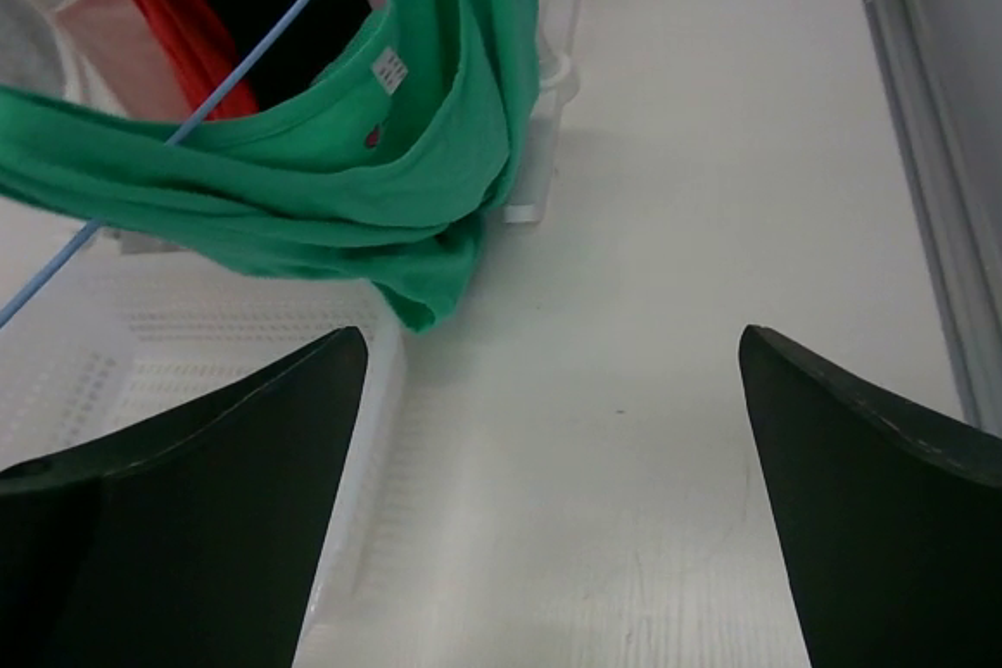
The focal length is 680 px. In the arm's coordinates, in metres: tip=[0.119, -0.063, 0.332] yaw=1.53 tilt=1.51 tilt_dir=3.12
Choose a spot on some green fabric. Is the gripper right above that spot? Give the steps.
Green fabric: pixel (279, 190)
Going straight down, the gripper lands at: (671, 604)
Error right in the picture ≈ -0.138 m
Error up in the picture ≈ 0.129 m
Picture right, in the arm's axes = (cos(yaw), sin(yaw)) = (cos(1.53), sin(1.53)) = (0.041, 0.999)
Picture up, in the arm's axes = (-sin(yaw), cos(yaw)) = (-0.999, 0.041)
Move = error right × picture right + error up × picture up = -0.138 × (0.041, 0.999) + 0.129 × (-0.999, 0.041) = (-0.135, -0.133) m
Goal = tip + move = (0.119, -0.063) + (-0.135, -0.133) = (-0.016, -0.196) m
Distance to move = √((-0.135)² + (-0.133)²) = 0.190 m
Lined up (within 0.02 m)? 0.190 ≥ 0.02, so no
